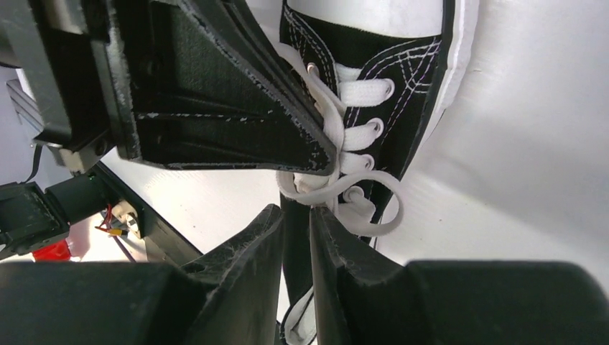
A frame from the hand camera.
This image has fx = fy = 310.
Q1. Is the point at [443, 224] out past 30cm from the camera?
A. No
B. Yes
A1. A

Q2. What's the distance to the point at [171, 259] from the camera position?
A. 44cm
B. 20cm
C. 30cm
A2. A

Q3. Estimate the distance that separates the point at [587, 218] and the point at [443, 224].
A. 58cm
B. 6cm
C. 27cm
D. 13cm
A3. B

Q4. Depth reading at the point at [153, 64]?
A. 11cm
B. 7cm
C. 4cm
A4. A

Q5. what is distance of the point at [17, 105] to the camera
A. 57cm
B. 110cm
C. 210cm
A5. A

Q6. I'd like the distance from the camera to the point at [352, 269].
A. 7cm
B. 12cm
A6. A

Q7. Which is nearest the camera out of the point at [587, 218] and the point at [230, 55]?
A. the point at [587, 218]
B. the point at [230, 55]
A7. B

